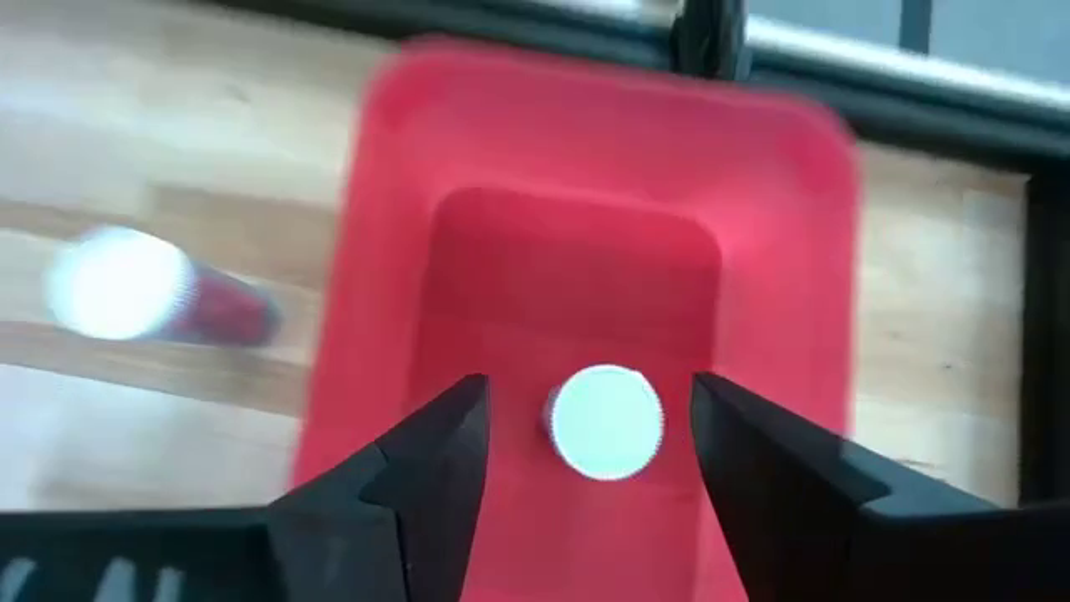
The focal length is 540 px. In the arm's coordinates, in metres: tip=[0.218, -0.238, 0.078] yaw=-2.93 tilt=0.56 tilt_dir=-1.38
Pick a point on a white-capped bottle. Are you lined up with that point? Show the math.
White-capped bottle: at (606, 422)
Spot straight below the gripper: (589, 395)
Error right in the image ≈ 0.004 m
Error up in the image ≈ -0.006 m
Image right, in the arm's axes = (cos(yaw), sin(yaw)) = (cos(-2.93), sin(-2.93)) = (-0.978, -0.210)
Image up, in the arm's axes = (-sin(yaw), cos(yaw)) = (0.210, -0.978)
Move = error right × image right + error up × image up = 0.004 × (-0.978, -0.210) + (-0.006) × (0.210, -0.978) = (-0.005, 0.005) m
Target = tip + move = (0.218, -0.238) + (-0.005, 0.005) = (0.213, -0.233) m
Length of the move = √((-0.005)² + 0.005²) = 0.007 m
Lined up (within 0.02 m)? 0.007 < 0.02, so yes
